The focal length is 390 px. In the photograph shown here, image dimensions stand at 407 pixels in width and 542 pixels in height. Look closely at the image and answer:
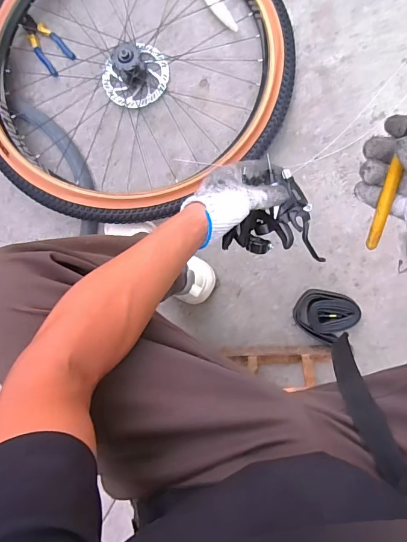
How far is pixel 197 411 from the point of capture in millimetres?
428

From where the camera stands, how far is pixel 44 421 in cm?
29.6

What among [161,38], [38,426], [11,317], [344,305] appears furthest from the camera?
[161,38]

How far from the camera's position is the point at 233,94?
858 mm

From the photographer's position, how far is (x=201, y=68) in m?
0.87

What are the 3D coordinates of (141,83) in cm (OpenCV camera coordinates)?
(-13.9, -42.5, 86.9)

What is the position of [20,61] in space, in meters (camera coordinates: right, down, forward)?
(-0.440, -0.504, 0.927)

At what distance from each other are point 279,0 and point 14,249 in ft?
2.54

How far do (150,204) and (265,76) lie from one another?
0.37m

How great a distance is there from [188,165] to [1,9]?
0.55m

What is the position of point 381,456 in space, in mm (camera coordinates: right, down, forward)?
(183, 190, 410)

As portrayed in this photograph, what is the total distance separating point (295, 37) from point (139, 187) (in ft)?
1.57

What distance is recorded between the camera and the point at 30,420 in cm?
29.6

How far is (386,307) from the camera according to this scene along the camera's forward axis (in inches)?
31.90

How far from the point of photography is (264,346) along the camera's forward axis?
85.3 centimetres

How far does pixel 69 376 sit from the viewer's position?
337 mm

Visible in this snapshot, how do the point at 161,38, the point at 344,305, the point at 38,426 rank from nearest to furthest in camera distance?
the point at 38,426 → the point at 344,305 → the point at 161,38

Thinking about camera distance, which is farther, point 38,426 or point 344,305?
point 344,305

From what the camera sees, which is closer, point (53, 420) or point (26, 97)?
point (53, 420)

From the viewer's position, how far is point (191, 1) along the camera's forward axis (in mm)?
860

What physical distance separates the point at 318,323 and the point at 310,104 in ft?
1.55

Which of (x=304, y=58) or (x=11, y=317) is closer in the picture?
(x=11, y=317)

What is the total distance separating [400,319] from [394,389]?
1.317 feet
